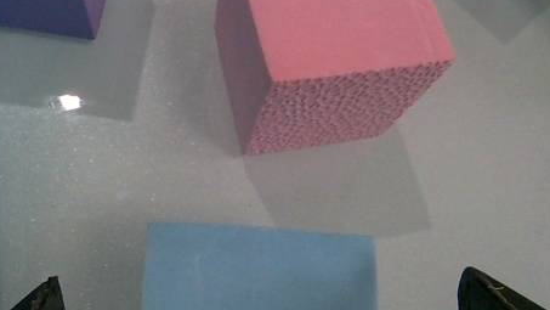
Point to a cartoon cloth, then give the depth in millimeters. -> Not in frame
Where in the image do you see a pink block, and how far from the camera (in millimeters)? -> 332,18, 144 mm
